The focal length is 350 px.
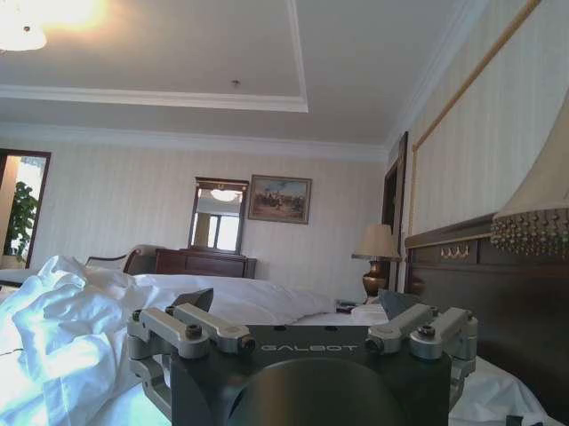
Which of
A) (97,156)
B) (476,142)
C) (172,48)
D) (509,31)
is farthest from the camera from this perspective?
(97,156)

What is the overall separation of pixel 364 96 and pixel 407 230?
4.169ft

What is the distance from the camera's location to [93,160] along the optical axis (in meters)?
4.79

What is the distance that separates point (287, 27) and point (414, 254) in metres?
1.83

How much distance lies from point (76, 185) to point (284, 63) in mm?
3495

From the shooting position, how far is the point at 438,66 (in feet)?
7.80

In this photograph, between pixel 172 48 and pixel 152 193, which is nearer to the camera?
pixel 172 48

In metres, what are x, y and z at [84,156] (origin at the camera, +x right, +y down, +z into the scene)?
(-2.741, -0.823, 4.808)

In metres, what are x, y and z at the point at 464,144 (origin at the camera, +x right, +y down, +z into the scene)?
(0.935, -0.365, 1.763)

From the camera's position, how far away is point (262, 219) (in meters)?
4.42

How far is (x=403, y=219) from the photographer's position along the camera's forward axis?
119.67 inches

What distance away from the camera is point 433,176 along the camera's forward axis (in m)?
2.27

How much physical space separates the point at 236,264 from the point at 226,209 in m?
0.84

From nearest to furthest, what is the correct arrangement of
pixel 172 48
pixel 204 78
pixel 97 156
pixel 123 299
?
pixel 123 299 < pixel 172 48 < pixel 204 78 < pixel 97 156

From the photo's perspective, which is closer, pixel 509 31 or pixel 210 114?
pixel 509 31

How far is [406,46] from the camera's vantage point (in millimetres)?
2387

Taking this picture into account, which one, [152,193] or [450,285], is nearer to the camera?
[450,285]

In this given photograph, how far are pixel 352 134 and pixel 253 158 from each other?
1.29 meters

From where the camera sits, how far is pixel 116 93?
3.80 m

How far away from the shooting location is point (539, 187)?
439 mm

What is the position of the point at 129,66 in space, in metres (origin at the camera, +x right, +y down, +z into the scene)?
(-1.411, -1.396, 3.215)

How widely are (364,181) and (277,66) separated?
1926 mm

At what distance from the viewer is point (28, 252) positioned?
4.74 metres
